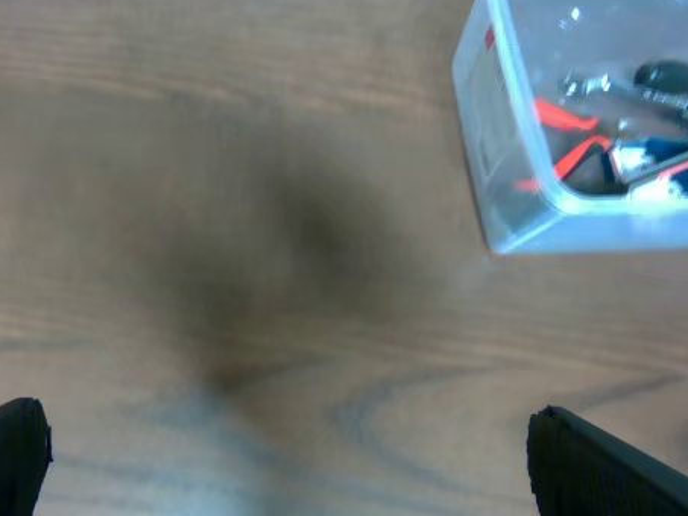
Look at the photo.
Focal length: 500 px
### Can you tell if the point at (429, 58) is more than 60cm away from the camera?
No.

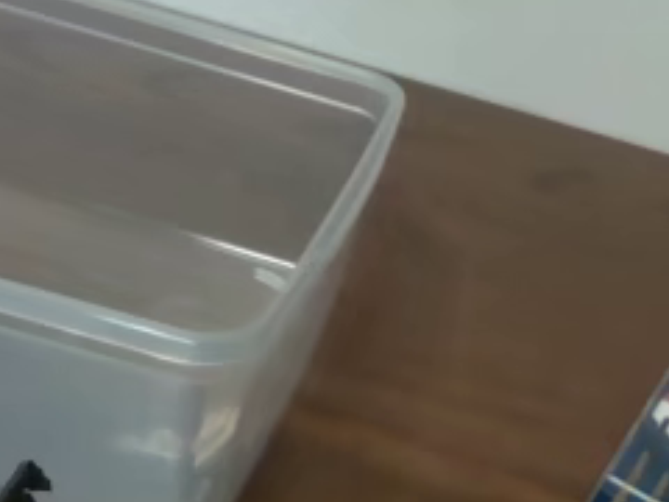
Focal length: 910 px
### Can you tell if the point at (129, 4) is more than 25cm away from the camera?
Yes.

